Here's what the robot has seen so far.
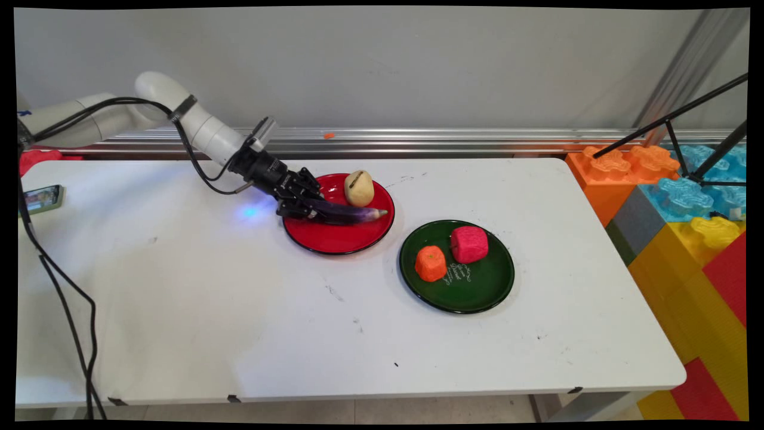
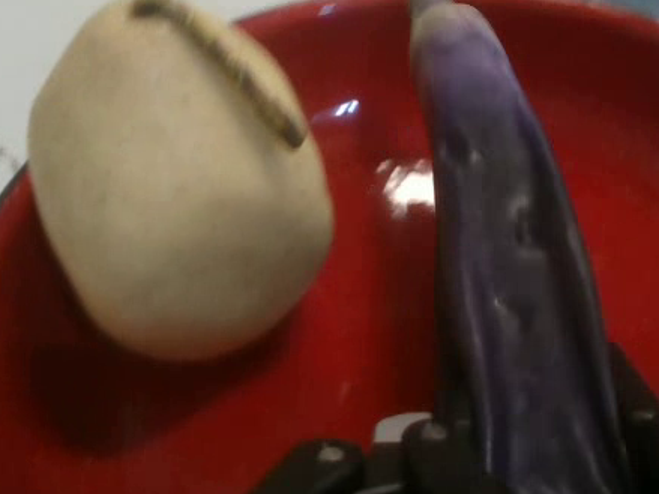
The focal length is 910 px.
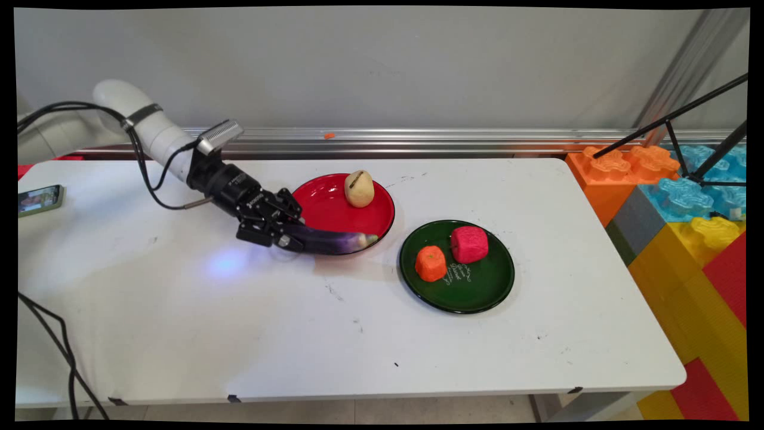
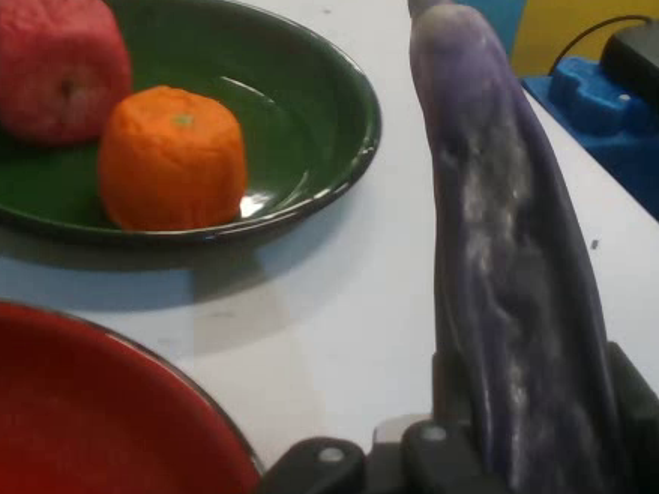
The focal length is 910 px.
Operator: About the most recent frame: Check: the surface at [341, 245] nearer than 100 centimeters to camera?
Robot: yes
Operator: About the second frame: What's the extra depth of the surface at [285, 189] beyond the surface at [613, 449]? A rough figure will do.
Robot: about 4 centimeters
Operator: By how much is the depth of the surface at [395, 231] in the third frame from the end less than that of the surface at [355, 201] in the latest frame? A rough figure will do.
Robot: 18 centimeters
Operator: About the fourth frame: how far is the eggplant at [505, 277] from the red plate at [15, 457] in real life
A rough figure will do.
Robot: about 20 centimeters
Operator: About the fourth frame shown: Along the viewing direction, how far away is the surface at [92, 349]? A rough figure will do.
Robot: about 31 centimeters
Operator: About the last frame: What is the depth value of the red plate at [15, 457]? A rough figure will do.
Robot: about 30 centimeters
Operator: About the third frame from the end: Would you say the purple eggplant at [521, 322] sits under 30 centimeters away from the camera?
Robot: yes
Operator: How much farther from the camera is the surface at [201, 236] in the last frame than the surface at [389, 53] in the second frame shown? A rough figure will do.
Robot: 8 centimeters
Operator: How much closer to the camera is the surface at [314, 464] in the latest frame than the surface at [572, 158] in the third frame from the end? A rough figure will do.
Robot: 14 centimeters
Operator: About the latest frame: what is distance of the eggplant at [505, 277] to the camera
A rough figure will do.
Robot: about 18 centimeters
